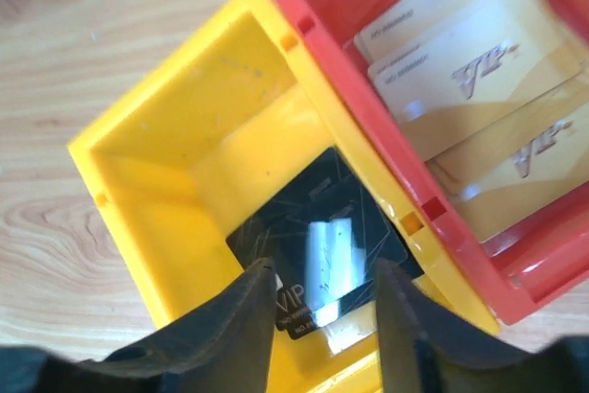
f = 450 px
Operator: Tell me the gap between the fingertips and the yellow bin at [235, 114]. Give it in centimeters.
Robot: 13.4 centimetres
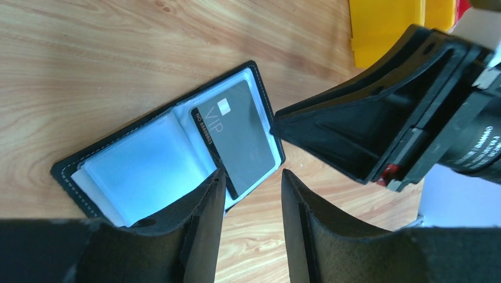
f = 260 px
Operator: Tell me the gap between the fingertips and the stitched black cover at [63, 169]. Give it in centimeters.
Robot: 10.1 centimetres
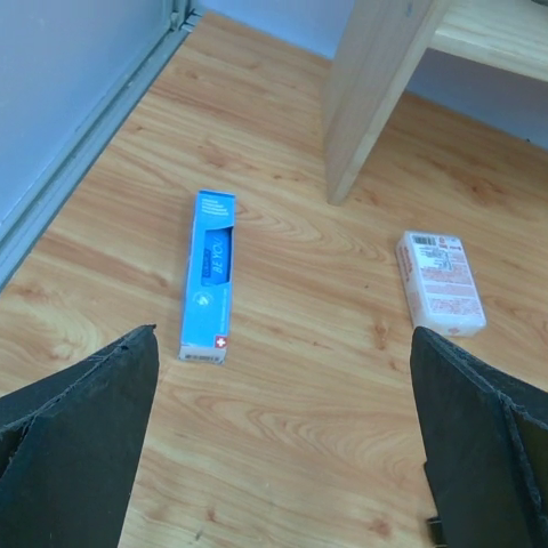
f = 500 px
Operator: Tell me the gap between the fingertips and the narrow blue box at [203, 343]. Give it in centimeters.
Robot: 24.6 centimetres
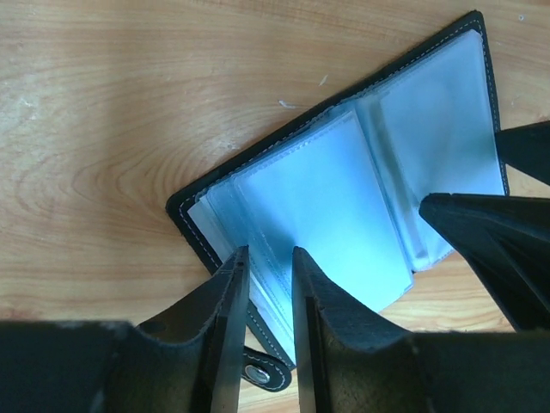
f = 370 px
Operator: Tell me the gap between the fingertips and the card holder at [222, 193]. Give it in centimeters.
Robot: 3.2 centimetres
